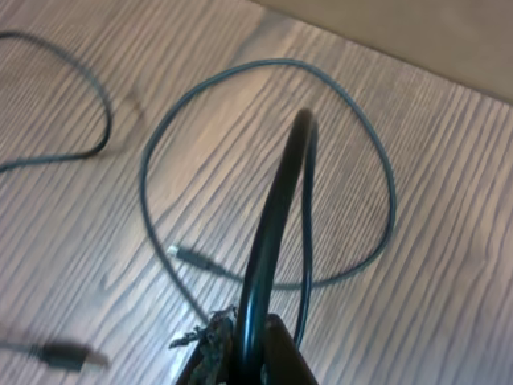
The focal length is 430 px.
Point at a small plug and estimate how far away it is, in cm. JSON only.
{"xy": [68, 356], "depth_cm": 29.0}
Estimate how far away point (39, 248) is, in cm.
31.5
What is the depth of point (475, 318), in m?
0.278
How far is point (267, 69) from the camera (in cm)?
33.9
